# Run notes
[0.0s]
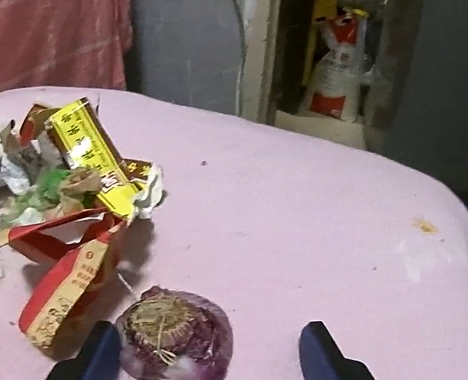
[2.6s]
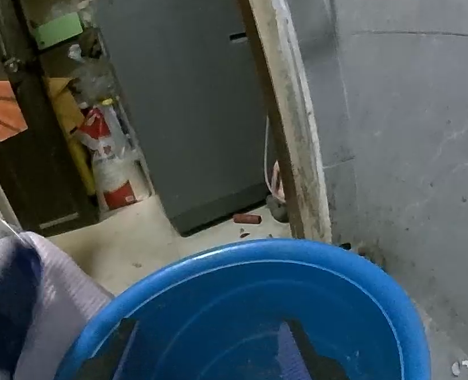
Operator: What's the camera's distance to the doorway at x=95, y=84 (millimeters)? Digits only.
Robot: 1530
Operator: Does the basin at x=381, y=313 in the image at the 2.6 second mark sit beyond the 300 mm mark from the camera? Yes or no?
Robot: no
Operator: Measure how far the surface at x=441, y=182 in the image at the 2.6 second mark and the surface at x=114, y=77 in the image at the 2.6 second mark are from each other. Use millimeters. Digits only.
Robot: 887
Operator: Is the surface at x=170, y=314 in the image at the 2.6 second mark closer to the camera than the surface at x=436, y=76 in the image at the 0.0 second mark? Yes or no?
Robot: yes
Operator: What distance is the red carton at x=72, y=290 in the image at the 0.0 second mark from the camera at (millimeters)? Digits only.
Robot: 102
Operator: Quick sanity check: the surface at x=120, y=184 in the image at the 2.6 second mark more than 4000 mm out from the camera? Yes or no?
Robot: no
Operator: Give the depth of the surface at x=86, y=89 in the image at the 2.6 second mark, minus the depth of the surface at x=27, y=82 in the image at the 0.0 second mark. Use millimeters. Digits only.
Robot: 1131
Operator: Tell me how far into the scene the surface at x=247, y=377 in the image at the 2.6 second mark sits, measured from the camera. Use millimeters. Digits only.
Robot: 357
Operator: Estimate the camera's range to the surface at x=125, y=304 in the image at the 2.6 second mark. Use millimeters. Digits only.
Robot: 294
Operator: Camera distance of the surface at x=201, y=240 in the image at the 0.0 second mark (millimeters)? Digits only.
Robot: 155
